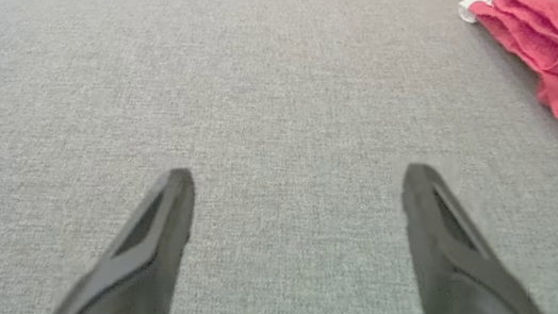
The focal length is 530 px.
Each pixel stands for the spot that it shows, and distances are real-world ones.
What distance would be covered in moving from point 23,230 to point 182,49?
0.144m

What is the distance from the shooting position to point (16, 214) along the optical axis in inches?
8.15

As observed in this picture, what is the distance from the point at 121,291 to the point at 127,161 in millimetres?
156

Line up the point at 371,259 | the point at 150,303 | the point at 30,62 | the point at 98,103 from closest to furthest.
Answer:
the point at 150,303 → the point at 371,259 → the point at 98,103 → the point at 30,62

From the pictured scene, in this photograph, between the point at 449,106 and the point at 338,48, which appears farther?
the point at 338,48

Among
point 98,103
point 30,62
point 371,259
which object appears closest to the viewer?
point 371,259

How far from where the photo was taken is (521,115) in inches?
10.18

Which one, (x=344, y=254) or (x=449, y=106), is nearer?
(x=344, y=254)

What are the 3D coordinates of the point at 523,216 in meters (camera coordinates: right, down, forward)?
(0.097, 0.024, 0.207)

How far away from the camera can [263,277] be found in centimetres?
18.7

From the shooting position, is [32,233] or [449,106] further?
[449,106]

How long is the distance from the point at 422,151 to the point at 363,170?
3.1 cm

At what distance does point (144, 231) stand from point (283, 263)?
0.103m

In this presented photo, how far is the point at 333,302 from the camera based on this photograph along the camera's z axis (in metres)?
0.180

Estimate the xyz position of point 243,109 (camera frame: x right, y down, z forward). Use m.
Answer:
(-0.017, -0.024, 0.258)

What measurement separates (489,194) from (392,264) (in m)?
0.058

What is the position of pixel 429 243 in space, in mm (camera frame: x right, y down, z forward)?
(25, 14, 88)

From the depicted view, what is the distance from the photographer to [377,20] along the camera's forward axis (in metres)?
0.349

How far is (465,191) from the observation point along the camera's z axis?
8.56 inches

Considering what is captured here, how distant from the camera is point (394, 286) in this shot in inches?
7.25

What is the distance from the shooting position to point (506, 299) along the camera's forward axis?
2.94 inches

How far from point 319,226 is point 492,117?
11.4 centimetres

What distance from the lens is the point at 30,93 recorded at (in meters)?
0.270
